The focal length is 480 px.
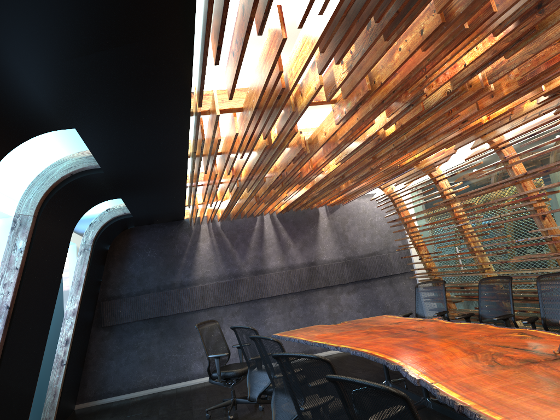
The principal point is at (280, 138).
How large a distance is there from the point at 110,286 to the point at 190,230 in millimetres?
1816

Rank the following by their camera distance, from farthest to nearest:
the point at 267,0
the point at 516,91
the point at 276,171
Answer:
the point at 276,171, the point at 516,91, the point at 267,0

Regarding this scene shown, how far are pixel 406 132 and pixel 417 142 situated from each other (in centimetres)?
82

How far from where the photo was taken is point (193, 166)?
195 inches

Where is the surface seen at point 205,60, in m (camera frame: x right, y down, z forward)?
(-0.42, -0.43, 2.68)

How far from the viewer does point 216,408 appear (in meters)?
6.55

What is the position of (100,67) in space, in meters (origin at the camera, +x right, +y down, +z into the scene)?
(-1.05, -0.41, 2.81)

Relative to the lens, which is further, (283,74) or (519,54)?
(519,54)

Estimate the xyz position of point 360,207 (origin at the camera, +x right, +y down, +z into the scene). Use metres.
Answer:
(1.78, 1.54, 10.64)

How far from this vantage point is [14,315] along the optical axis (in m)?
4.54

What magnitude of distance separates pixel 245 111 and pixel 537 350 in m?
2.99

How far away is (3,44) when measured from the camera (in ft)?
7.91

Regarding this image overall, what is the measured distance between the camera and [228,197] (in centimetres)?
749

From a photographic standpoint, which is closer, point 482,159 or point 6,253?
point 6,253

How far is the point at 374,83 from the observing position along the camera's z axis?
360 cm

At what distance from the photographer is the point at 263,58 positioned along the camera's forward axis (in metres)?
3.06

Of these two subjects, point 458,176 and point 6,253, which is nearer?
point 6,253

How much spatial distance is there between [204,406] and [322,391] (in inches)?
202

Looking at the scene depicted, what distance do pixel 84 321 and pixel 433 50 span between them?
24.7ft

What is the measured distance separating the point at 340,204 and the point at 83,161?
6.66 meters

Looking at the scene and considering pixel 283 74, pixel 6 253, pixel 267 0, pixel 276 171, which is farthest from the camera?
pixel 276 171

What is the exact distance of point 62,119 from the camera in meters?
3.48

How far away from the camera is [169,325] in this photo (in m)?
9.19
